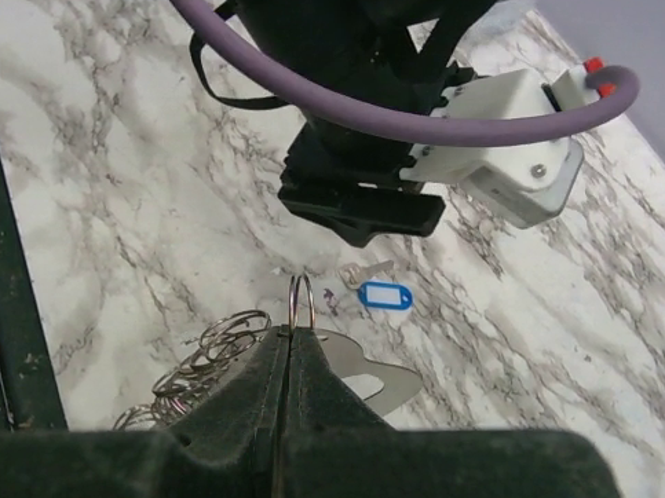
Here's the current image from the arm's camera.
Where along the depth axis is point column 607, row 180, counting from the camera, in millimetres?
628mm
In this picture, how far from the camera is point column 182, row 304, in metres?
0.399m
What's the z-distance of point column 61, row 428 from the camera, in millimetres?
336mm
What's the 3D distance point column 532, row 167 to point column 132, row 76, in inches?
15.8in
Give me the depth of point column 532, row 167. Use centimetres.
22.8cm
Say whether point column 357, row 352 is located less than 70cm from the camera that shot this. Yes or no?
yes
